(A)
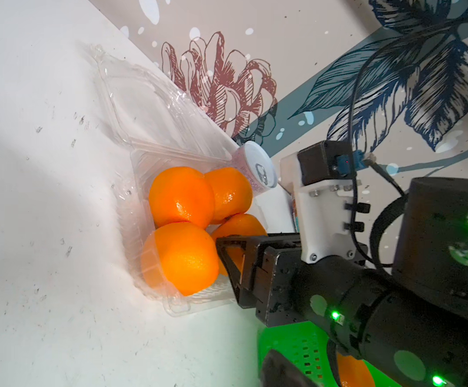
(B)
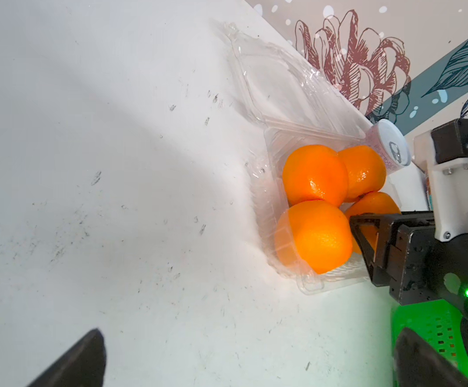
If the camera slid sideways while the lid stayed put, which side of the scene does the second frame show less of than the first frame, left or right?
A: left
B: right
B
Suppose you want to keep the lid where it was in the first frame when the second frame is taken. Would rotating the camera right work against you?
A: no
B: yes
A
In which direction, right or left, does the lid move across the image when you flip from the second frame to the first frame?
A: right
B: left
B
